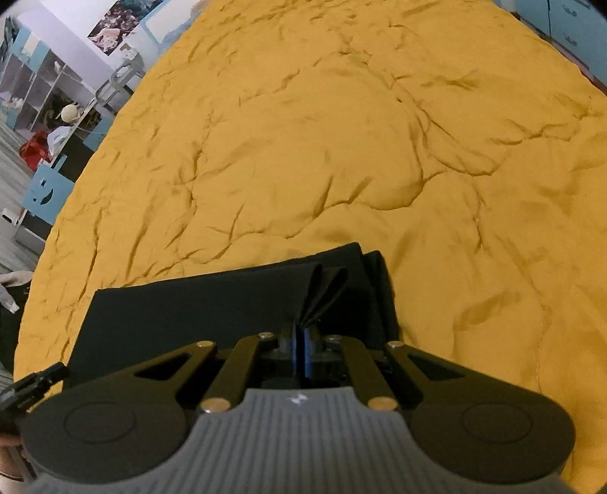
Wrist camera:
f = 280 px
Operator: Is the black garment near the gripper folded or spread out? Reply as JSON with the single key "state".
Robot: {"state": "folded"}
Operator: How far does the quilt located at 342,133 lie from the point of view of this shot? Measure in centimeters. Reply in plain English.
Robot: Looks like 30.3 cm.
Operator: The spot at 258,127 and the quilt located at 342,133: distance? Measure in centimeters. Reply in plain English.
Robot: Best guess: 15.8 cm.
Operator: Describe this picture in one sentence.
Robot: A gripper reaches down to a folded black garment on a wrinkled yellow bed cover, with shelves and a blue chair in the room behind.
Operator: i need the depth for the spot at 364,191
Measure in centimeters. Reply in plain English.
Robot: It's about 25.5 cm away.
Operator: Distance of the spot at 62,328 from the lens? Measure in centimeters. Reply in plain English.
Robot: 46.2 cm from the camera.
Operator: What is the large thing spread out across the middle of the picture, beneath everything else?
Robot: A yellow bed cover
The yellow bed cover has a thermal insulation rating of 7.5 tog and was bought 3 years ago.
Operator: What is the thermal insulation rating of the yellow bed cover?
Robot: 7.5 tog
